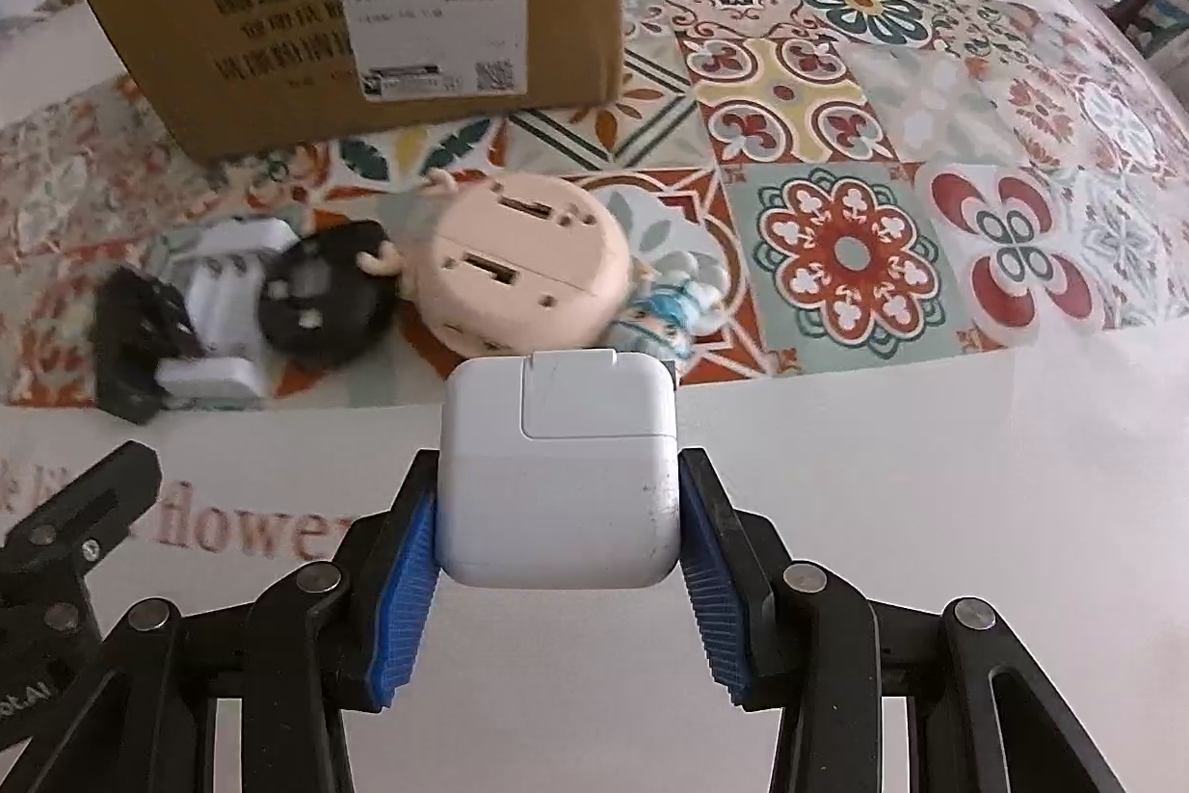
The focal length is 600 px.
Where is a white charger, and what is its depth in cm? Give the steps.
Location: (559, 469)
Endpoints: (438, 470), (678, 470)
Apparent size = 678 − 438 = 240 px
Physical size ≈ 4.2 cm
Distance = focal length × physical size ÷ apparent size = 600 × 4.2 ÷ 240 = 10.5 cm
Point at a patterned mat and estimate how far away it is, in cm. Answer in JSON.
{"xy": [841, 246], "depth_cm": 21.7}
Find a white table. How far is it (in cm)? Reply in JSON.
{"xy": [986, 517], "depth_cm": 15.7}
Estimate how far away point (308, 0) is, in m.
0.199
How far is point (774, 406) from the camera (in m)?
0.187
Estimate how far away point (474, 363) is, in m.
0.111
